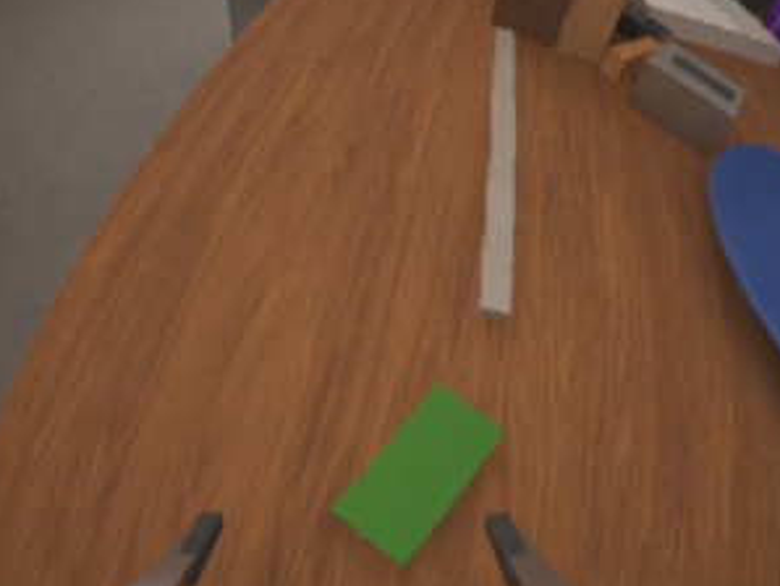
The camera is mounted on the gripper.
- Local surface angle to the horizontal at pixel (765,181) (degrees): 24 degrees
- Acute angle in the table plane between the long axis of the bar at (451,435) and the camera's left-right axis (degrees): 52 degrees
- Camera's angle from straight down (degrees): 33 degrees
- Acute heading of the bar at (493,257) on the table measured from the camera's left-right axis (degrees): 80 degrees
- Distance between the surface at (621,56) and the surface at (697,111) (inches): 3.1 in
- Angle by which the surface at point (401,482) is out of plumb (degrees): 90 degrees
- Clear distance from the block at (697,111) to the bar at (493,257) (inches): 3.7 in
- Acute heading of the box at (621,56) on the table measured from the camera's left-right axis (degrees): 38 degrees
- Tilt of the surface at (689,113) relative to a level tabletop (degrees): 90 degrees
